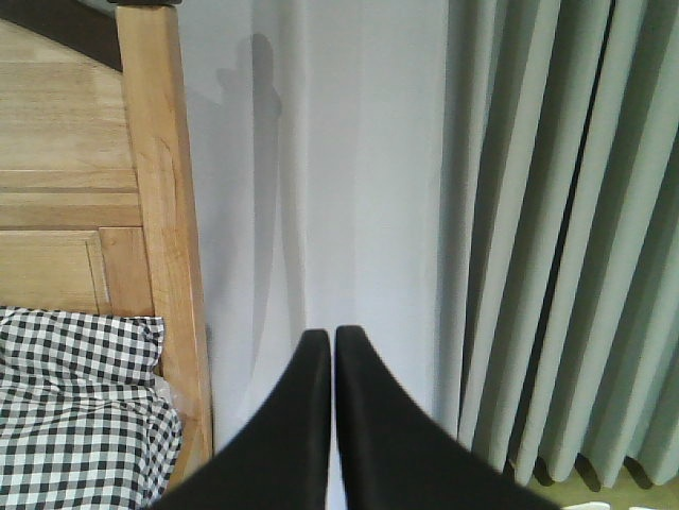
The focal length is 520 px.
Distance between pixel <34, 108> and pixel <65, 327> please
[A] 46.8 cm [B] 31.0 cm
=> B
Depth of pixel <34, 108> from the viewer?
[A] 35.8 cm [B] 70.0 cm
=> B
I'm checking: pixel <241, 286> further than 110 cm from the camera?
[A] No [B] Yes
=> A
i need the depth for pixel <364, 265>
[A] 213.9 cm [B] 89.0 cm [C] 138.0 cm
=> B
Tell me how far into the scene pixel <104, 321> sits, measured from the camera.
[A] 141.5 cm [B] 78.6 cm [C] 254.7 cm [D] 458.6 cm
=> B
